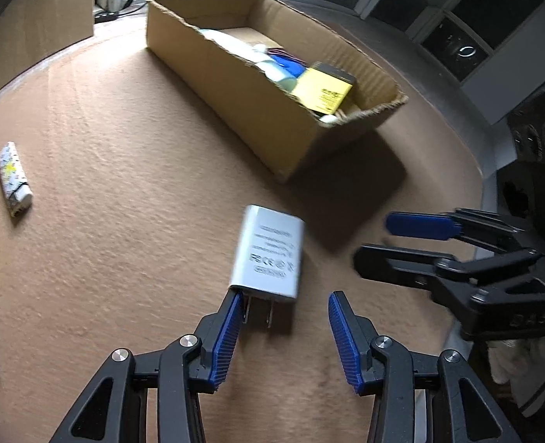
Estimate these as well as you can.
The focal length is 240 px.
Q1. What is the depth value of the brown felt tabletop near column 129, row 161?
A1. 150 millimetres

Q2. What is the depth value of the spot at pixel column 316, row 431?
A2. 115 millimetres

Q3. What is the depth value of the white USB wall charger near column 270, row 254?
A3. 125 millimetres

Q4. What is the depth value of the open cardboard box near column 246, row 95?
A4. 152 millimetres

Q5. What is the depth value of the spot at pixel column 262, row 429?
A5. 108 millimetres

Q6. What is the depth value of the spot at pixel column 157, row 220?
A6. 141 millimetres

